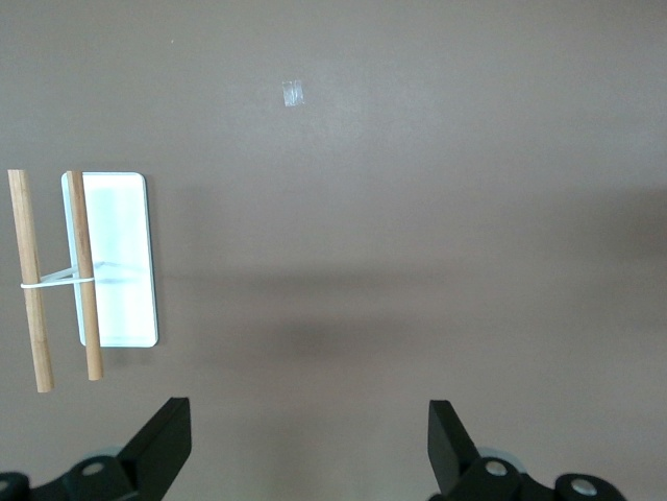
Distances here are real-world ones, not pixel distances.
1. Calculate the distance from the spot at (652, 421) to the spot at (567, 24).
577 millimeters
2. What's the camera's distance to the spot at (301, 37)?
507 millimeters
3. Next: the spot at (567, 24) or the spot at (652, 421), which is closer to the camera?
The spot at (567, 24)
